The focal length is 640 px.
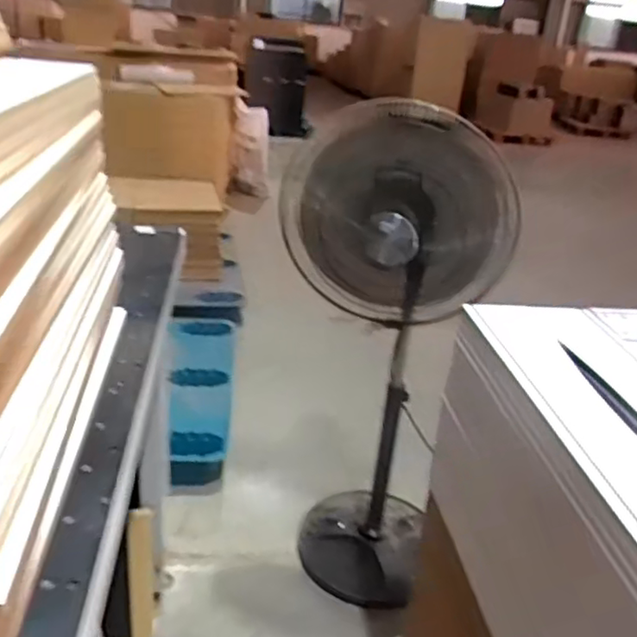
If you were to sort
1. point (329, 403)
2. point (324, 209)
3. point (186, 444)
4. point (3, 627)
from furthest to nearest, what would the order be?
point (329, 403) → point (186, 444) → point (324, 209) → point (3, 627)

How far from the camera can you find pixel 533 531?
0.822 meters

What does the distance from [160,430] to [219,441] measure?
57.0 cm

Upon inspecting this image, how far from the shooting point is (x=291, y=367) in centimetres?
294.0

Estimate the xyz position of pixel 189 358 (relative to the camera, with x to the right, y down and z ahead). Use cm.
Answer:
(-49.8, 15.5, 245.6)

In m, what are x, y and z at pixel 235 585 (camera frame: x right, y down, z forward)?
(-0.221, 0.709, 1.691)

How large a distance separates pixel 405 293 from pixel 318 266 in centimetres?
27.5

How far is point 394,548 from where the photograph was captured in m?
1.807

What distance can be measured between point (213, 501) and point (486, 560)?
3.823 ft

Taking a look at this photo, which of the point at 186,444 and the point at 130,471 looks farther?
the point at 186,444

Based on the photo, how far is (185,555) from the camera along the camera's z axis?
1.843 meters

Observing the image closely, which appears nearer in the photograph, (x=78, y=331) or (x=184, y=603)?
(x=78, y=331)

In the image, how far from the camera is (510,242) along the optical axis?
1.219m

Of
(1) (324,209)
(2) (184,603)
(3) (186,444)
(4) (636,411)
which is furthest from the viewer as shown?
(3) (186,444)

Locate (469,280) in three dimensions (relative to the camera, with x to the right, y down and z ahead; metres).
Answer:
(0.312, -0.079, 1.313)

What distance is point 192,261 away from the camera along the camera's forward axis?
2880 mm

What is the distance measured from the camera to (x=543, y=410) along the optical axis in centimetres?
81.7

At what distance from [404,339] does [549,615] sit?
32.63 inches

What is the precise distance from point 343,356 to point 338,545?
115.8 centimetres

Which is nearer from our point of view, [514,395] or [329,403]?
[514,395]

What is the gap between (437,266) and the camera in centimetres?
138.5

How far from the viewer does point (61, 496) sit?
0.670 metres

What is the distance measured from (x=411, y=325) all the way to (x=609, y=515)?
870 mm
